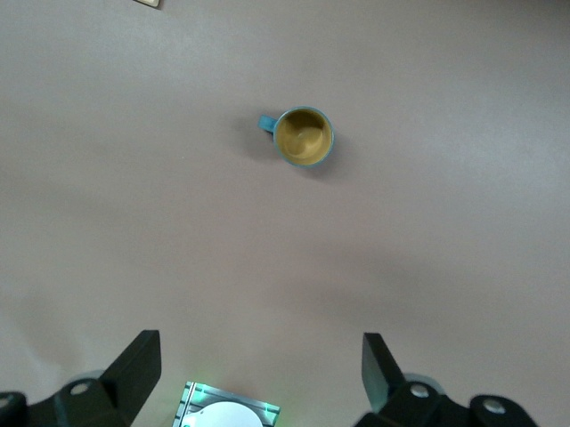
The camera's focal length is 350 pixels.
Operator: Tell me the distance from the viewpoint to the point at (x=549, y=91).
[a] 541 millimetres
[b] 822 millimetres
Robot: a
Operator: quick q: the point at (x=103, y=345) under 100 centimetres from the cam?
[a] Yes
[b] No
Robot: a
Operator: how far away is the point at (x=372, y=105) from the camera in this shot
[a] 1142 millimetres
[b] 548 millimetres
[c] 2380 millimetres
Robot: b
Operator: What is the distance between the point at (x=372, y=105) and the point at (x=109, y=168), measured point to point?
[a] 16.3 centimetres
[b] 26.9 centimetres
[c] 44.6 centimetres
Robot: c
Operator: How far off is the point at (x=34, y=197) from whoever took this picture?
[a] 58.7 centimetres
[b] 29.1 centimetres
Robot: a
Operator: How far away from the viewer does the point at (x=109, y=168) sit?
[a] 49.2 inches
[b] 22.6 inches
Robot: b
